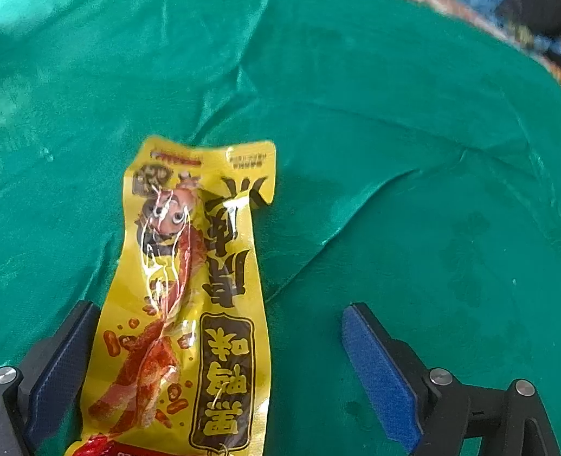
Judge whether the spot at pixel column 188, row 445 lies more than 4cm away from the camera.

Yes.

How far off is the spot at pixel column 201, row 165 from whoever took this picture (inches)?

5.6in.

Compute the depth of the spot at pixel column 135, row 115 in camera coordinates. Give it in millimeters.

167mm.

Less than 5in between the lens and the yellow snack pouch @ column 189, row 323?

Yes.

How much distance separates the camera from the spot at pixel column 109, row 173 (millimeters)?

143mm.

